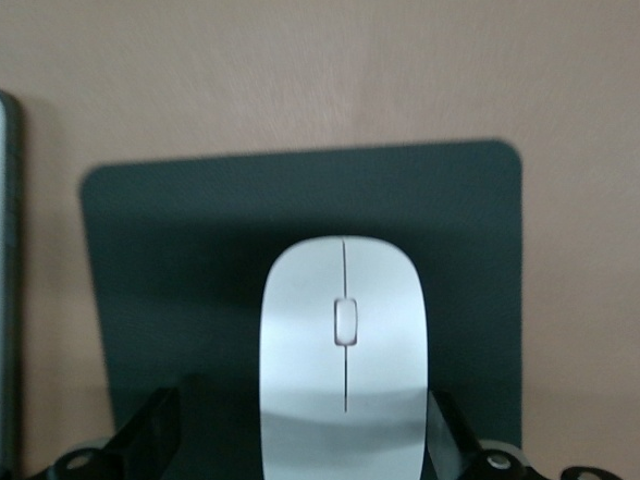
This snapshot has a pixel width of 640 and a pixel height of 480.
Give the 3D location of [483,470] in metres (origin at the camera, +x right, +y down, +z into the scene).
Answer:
(0.039, 0.055, 0.099)

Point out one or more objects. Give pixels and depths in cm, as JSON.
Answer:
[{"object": "mouse", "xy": [344, 359], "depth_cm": 14.7}]

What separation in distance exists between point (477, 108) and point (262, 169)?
0.270 ft

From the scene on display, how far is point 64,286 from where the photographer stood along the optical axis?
157 millimetres

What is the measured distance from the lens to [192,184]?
0.503 feet

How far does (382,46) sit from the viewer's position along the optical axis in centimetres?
15.0

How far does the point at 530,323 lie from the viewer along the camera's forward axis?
16.6 cm

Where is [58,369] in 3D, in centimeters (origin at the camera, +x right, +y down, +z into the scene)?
(-9.9, 4.9, 16.1)

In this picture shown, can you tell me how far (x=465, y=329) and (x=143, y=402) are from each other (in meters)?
0.128

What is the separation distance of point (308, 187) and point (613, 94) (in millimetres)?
121

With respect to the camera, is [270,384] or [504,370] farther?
[504,370]

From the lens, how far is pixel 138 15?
0.480 feet

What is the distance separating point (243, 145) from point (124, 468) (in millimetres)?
106

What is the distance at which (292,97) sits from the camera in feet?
0.497

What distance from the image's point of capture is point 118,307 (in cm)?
15.8

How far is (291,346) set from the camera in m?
0.147
